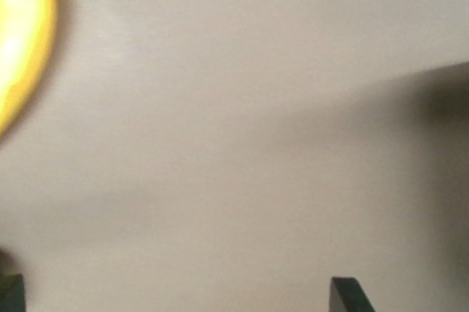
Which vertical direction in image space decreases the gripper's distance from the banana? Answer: Up
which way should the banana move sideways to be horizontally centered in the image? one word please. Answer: Right
